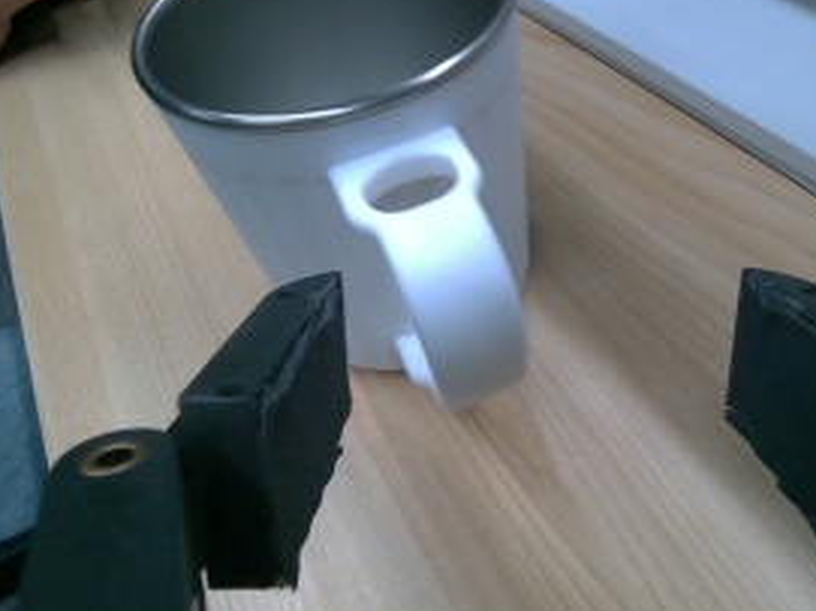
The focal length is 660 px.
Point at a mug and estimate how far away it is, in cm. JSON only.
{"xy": [326, 46], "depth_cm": 18.5}
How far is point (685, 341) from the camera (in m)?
0.198
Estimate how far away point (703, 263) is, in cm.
21.5
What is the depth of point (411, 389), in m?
0.197
